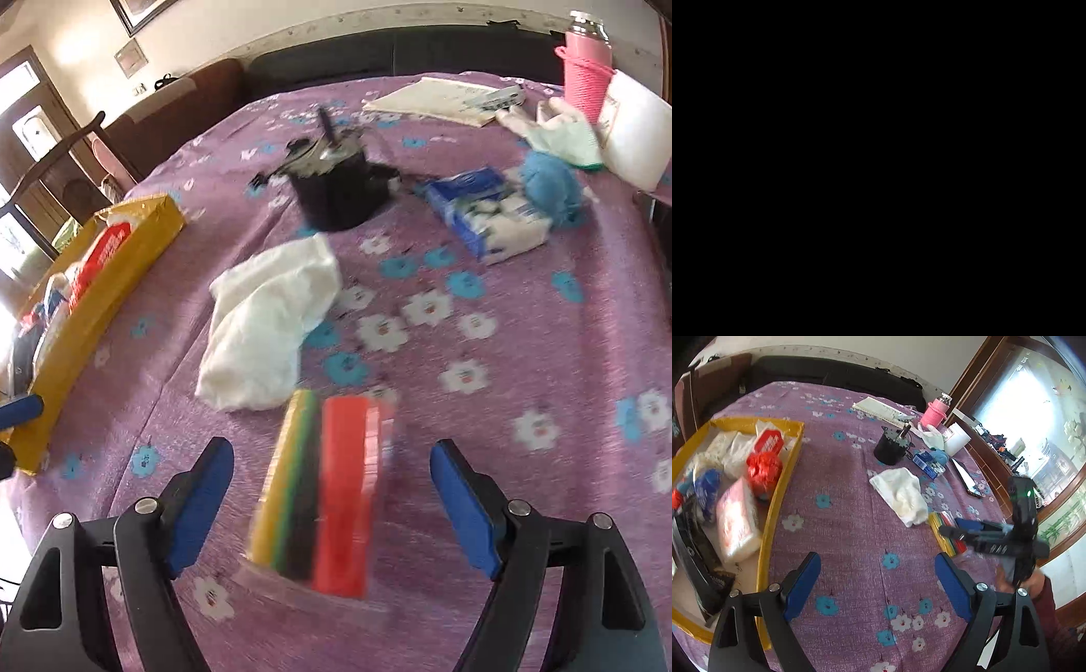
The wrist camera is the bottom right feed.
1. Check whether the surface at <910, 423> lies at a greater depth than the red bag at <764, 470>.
yes
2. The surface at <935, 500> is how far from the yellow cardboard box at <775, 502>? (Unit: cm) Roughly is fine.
It comes to 28 centimetres.
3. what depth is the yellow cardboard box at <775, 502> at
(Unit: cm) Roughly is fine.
The depth is 13 centimetres.
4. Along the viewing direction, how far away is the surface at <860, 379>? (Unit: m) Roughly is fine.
1.09 metres, roughly.
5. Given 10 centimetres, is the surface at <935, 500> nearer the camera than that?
no
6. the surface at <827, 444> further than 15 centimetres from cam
yes
